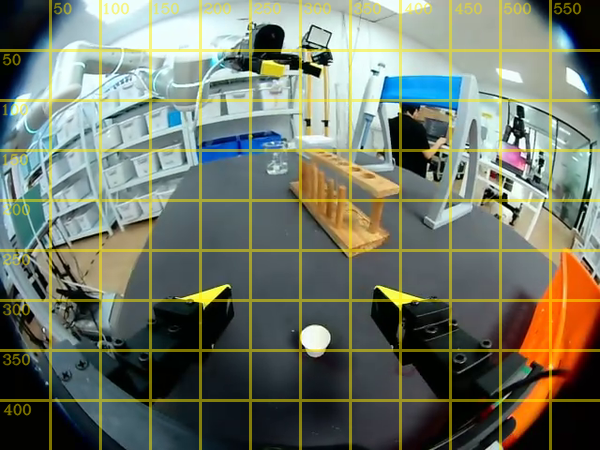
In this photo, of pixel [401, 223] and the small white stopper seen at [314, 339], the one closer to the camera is the small white stopper seen at [314, 339].
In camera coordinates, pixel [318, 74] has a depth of 29.8 centimetres.
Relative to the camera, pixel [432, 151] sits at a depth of 144.5 centimetres.
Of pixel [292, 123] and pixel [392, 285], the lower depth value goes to pixel [392, 285].
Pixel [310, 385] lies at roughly 11.0 centimetres from the camera.
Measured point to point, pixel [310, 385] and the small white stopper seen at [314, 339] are 4.1 centimetres apart.
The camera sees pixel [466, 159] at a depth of 124.3 centimetres.
